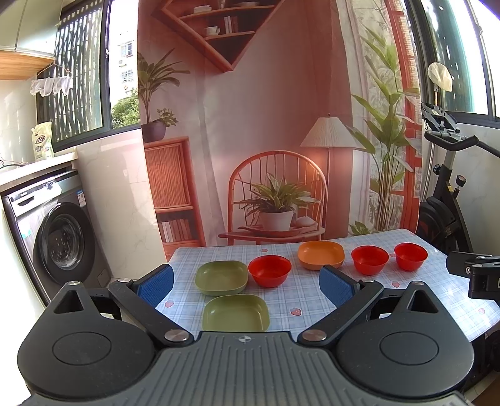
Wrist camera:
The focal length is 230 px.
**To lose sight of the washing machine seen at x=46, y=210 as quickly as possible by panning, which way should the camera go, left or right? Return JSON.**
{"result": "right"}

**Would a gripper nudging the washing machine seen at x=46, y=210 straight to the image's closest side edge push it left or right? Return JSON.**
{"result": "left"}

